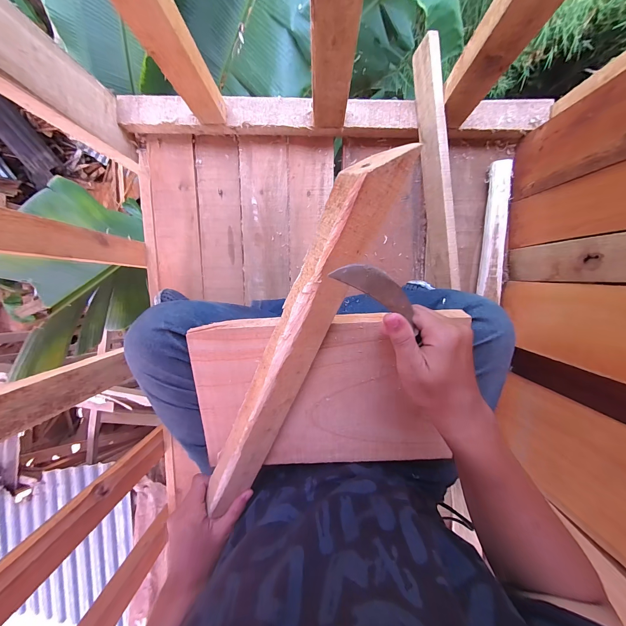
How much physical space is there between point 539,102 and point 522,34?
239 mm

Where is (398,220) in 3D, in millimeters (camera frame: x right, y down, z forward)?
(168, -180, 544)

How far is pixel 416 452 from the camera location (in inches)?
14.74

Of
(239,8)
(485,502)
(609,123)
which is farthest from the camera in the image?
(239,8)

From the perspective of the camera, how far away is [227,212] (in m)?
0.545

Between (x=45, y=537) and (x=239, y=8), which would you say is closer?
(x=45, y=537)

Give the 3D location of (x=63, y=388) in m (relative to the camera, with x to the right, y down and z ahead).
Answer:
(-0.337, 0.101, 0.376)

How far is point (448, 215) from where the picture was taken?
445 millimetres

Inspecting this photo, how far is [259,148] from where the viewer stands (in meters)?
0.527

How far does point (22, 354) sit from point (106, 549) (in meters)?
1.641

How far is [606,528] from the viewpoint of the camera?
0.357 metres

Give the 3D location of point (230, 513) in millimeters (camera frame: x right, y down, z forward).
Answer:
(-107, 259, 359)

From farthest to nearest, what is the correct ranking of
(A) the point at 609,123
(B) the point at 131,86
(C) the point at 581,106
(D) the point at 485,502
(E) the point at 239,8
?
(B) the point at 131,86 → (E) the point at 239,8 → (C) the point at 581,106 → (A) the point at 609,123 → (D) the point at 485,502

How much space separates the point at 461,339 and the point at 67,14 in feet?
5.136

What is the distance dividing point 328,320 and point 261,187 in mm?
370

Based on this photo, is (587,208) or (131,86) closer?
(587,208)

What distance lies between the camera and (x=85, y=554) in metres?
1.521

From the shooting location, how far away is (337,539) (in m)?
0.263

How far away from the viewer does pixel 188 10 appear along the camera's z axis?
0.865m

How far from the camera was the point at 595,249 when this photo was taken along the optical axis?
36.8 centimetres

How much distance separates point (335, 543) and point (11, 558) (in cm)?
39.5

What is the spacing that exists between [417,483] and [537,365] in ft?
1.009
